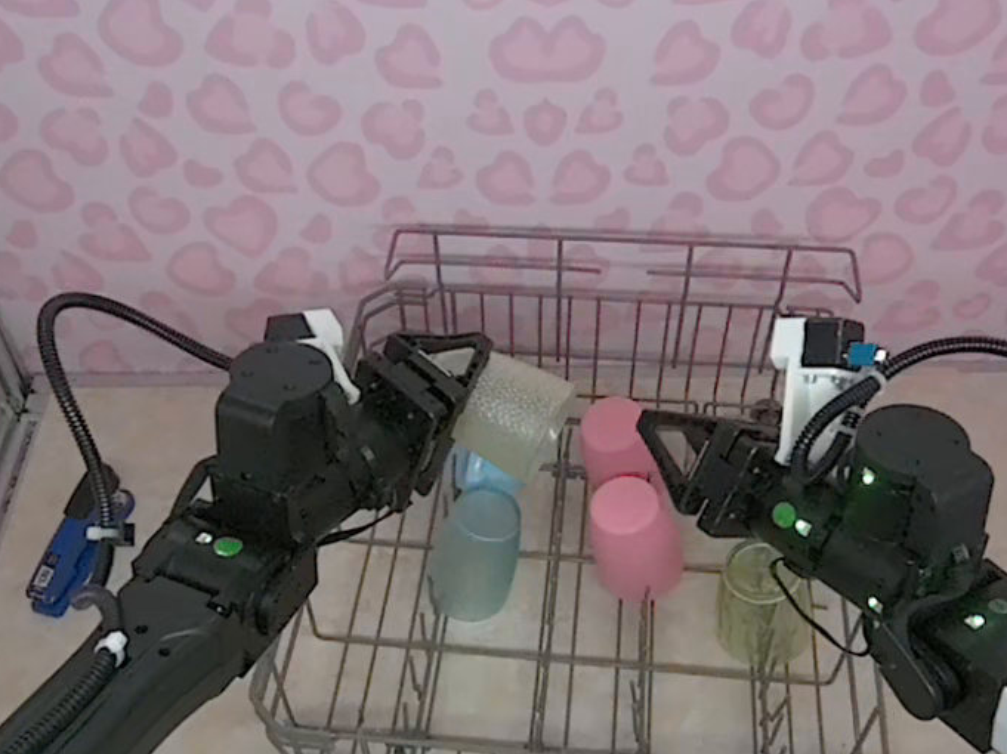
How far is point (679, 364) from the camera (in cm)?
112.6
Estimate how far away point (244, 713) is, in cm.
81.7
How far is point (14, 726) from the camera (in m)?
0.491
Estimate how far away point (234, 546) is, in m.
0.599
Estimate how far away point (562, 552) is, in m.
1.038
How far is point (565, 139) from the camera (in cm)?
105.0
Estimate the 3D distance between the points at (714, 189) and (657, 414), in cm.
45.4
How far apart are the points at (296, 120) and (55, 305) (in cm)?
43.1
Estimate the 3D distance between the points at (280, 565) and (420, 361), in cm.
17.1
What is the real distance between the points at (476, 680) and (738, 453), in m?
0.422
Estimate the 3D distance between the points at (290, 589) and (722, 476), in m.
0.263
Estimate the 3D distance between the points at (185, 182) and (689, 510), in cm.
64.7
